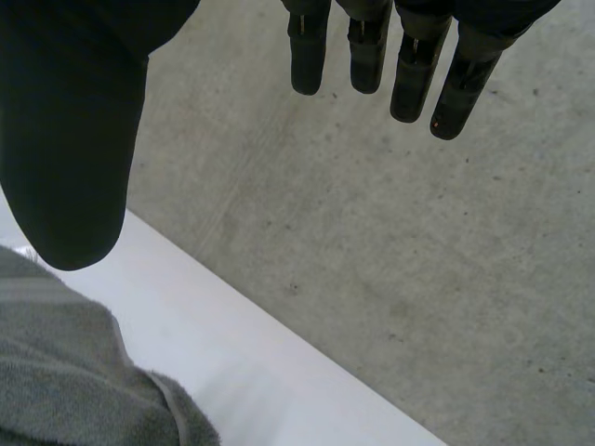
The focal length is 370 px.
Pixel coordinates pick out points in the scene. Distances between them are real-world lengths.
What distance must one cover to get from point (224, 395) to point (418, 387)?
382 mm

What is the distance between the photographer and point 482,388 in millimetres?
638

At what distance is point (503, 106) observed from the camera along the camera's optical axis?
23.95 inches

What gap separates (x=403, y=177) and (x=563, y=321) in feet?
1.165

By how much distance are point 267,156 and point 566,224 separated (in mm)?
529

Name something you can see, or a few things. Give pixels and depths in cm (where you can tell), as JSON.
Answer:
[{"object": "table", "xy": [250, 362], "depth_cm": 55.7}, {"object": "speckled wall", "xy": [419, 278], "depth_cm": 65.6}, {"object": "towel", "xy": [64, 381]}]

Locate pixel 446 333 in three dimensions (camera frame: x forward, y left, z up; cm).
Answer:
(64.9, -27.2, -20.2)

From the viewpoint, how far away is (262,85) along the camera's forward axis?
2.331ft

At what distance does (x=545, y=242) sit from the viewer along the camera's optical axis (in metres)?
0.603

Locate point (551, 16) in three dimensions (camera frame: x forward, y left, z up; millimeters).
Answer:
(583, -414, 328)

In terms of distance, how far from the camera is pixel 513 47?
599 millimetres

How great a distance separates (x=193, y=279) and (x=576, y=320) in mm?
657

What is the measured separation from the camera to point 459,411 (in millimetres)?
650

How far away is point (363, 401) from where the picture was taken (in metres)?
0.626

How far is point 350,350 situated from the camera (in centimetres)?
69.3
